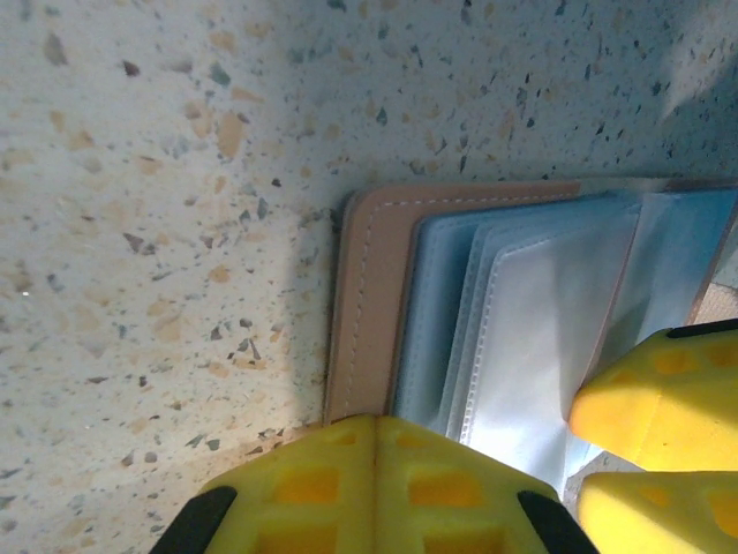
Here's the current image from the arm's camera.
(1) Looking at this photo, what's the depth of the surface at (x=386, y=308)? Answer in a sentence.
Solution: From the lens, the surface at (x=386, y=308) is about 81 mm away.
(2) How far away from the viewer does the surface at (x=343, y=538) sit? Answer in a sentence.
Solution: In camera coordinates, the surface at (x=343, y=538) has a depth of 53 mm.
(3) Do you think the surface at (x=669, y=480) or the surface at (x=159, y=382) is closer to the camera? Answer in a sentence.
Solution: Looking at the surface at (x=669, y=480) and the surface at (x=159, y=382), what sits nearer the lens is the surface at (x=159, y=382).
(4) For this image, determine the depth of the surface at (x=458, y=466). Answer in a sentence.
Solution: The surface at (x=458, y=466) is at a depth of 69 mm.
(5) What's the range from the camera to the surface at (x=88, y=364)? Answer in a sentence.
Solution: The camera sees the surface at (x=88, y=364) at a depth of 60 mm.
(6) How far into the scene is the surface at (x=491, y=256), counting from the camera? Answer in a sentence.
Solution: The surface at (x=491, y=256) has a depth from the camera of 81 mm.
